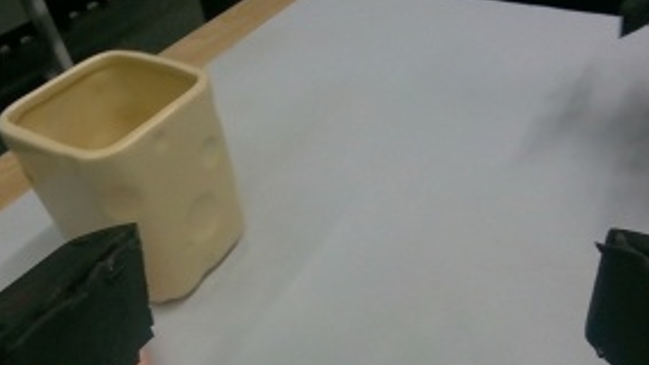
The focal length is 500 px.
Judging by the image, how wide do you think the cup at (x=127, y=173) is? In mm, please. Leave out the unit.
103

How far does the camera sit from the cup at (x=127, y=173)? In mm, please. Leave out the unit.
219

